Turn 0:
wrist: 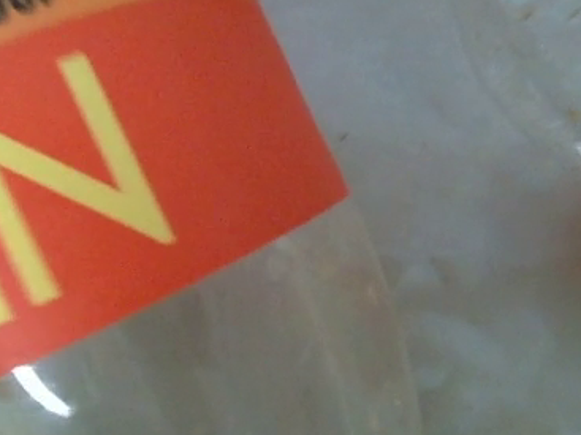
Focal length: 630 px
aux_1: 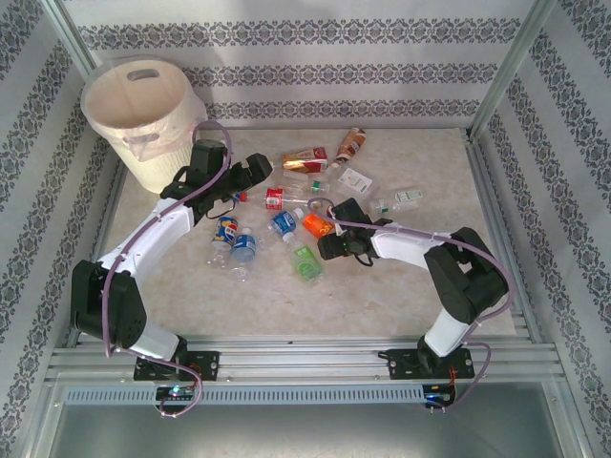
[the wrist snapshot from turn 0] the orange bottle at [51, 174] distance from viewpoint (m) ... 0.048
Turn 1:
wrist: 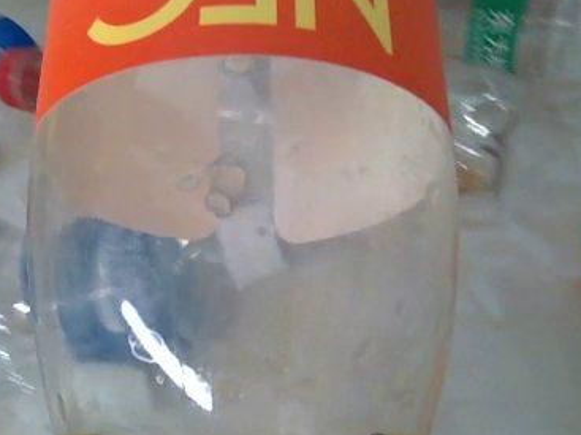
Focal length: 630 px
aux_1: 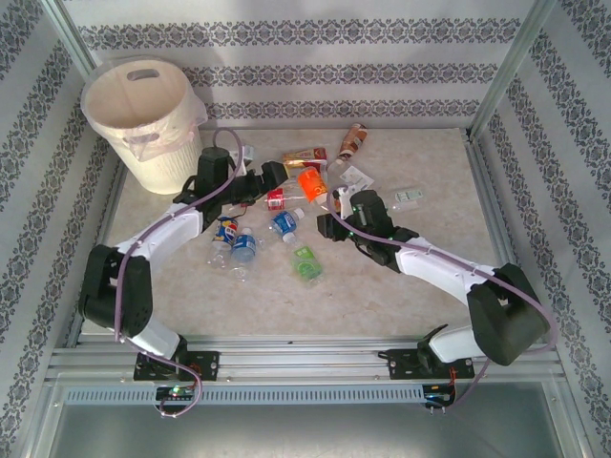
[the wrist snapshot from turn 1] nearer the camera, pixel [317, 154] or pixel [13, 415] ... pixel [317, 154]
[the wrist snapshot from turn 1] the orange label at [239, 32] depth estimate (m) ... 0.066
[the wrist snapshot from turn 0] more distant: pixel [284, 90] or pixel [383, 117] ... pixel [383, 117]
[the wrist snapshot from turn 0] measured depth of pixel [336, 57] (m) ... 0.107
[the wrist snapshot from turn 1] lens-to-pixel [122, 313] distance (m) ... 0.063
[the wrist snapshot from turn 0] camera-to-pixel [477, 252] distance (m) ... 0.104
